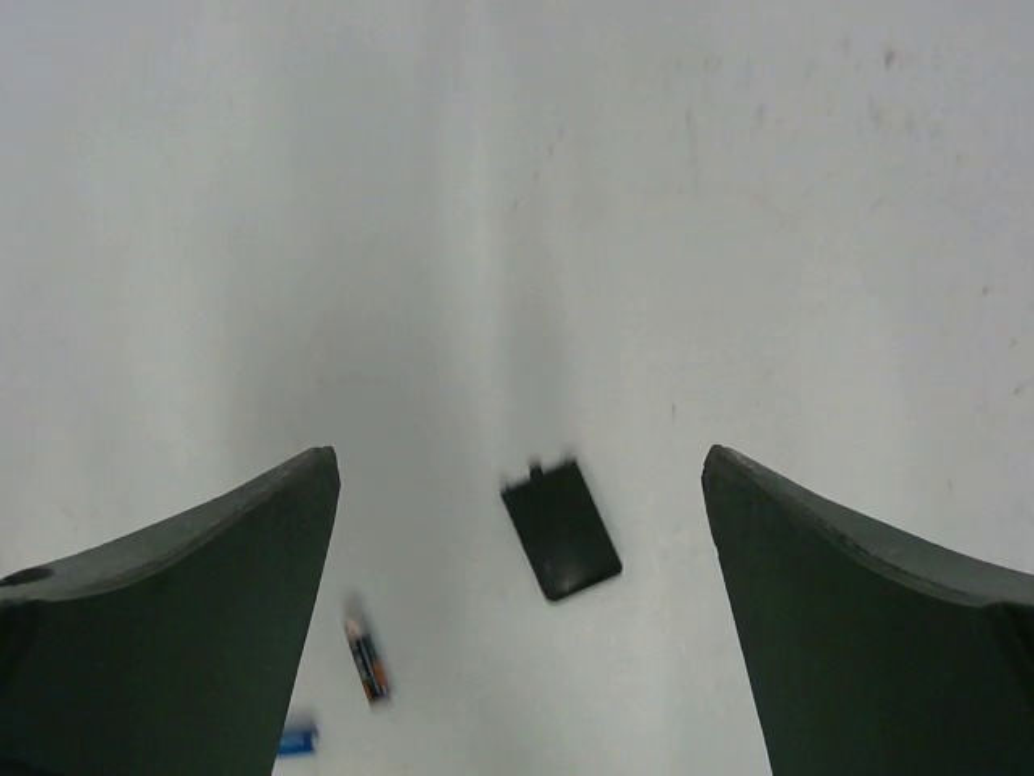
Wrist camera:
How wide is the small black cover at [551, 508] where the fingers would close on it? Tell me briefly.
The small black cover at [551, 508]: about 3.8 cm.

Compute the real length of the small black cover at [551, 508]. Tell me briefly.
Somewhere around 5.9 cm.

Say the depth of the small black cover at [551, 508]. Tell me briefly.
29.1 cm or so.

